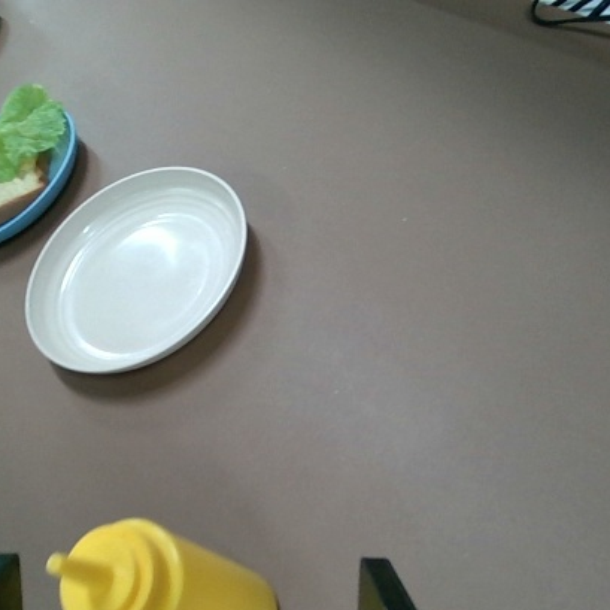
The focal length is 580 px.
How far forward is the bottle near 164,589, measured from the fingertips along where the gripper points, in millimeters? 39
Say whether the arm needs to shift left or right to align with the bottle near 164,589. left
